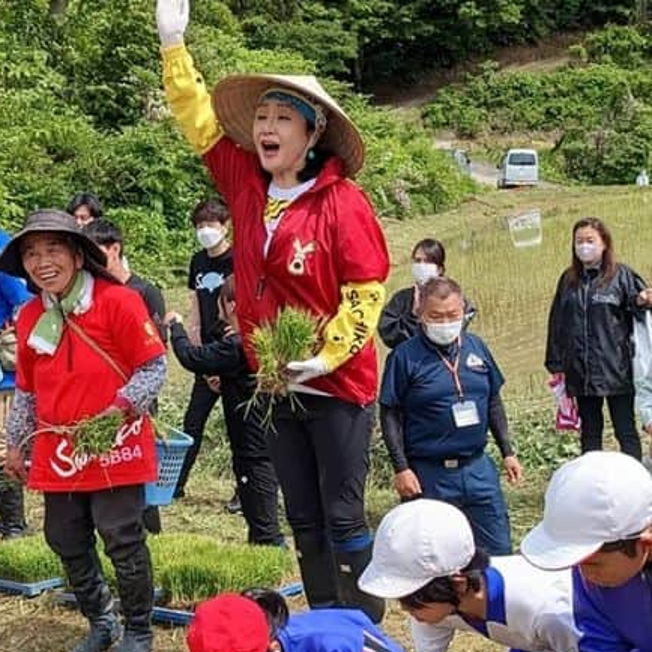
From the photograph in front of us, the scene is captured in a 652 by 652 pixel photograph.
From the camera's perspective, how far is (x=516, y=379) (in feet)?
39.9

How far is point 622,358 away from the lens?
302 inches

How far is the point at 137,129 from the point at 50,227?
1596 centimetres

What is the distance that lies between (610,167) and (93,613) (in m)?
30.1

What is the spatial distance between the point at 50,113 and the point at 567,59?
2726cm

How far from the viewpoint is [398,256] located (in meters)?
21.8

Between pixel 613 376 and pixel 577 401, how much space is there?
0.36 metres

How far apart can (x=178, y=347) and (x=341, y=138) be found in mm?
2344

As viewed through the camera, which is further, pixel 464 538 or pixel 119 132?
pixel 119 132

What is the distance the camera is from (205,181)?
20750 mm

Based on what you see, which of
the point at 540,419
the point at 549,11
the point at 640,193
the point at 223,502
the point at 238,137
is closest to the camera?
the point at 238,137

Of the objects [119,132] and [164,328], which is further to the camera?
[119,132]

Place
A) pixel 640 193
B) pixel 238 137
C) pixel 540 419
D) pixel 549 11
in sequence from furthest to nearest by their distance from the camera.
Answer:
pixel 549 11
pixel 640 193
pixel 540 419
pixel 238 137

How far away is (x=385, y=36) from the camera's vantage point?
41.1m

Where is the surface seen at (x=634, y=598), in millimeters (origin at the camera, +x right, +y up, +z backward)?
(694, -614, -3074)

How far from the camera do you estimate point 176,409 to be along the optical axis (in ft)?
36.0

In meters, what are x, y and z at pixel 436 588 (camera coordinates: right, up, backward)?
(0.26, -0.63, -3.26)

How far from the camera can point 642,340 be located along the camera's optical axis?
7.41m

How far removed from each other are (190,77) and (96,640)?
2.31 metres

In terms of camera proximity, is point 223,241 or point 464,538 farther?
point 223,241

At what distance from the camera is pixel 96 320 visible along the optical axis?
206 inches

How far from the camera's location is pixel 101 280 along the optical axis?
5.28 metres

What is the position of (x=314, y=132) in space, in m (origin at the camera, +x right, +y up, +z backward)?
(-0.04, 0.65, -4.69)
